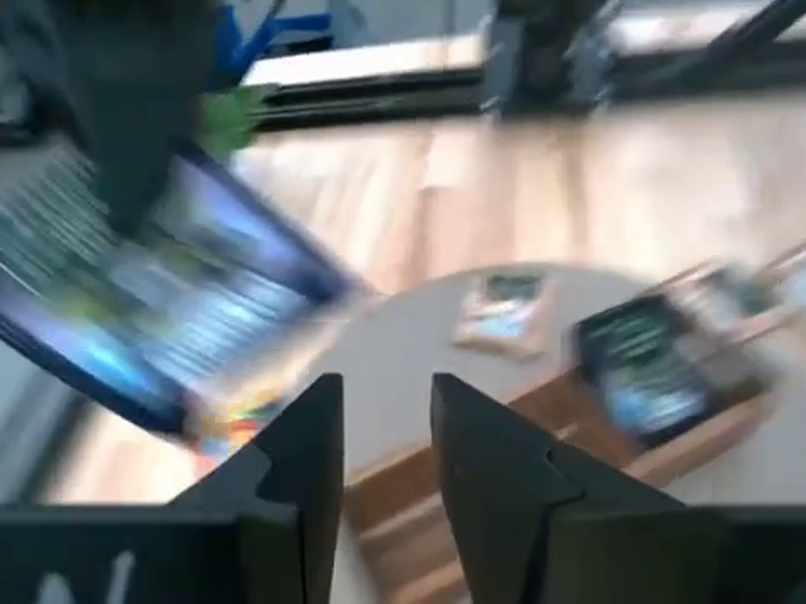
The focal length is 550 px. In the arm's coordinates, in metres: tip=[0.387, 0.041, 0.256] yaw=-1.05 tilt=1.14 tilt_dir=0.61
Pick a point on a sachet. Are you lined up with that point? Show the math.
Sachet: pixel (160, 277)
Where the gripper would land if lowered straight down: below the picture
Offset right in the picture ≈ -0.048 m
Offset up in the picture ≈ 0.029 m
Picture right, in the arm's axes = (cos(yaw), sin(yaw)) = (cos(-1.05), sin(-1.05)) = (0.498, -0.867)
Picture up, in the arm's axes = (-sin(yaw), cos(yaw)) = (0.867, 0.498)
Move = offset right × picture right + offset up × picture up = -0.048 × (0.498, -0.867) + 0.029 × (0.867, 0.498) = (0.001, 0.056) m
New position = tip + move = (0.387, 0.041) + (0.001, 0.056) = (0.388, 0.097) m
Length of the move = √(0.001² + 0.056²) = 0.056 m
Lined up (within 0.02 m)? 0.056 ≥ 0.02, so no
